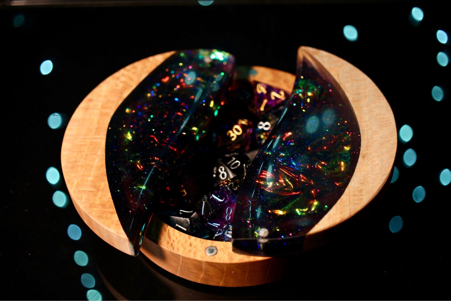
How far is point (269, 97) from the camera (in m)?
0.66
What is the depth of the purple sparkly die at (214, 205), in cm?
59.1
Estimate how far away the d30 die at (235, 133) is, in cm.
64.2
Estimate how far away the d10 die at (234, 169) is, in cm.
60.9
